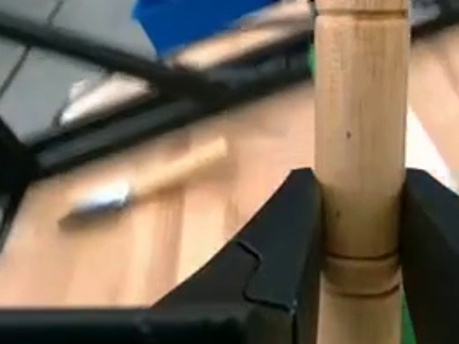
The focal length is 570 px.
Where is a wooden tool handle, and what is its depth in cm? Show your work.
Position in the image: (205, 156)
Opposite edges: (133, 191), (228, 145)
Size in the image = sqrt((228 - 133)^2 + (191 - 145)^2) = 106 px
Actual size: about 9.1 cm
Depth = focal length * actual size / size in the image = 570 * 9.1 / 106 = 48.9 cm
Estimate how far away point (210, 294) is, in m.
0.06
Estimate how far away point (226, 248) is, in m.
0.07
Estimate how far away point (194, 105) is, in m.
0.54
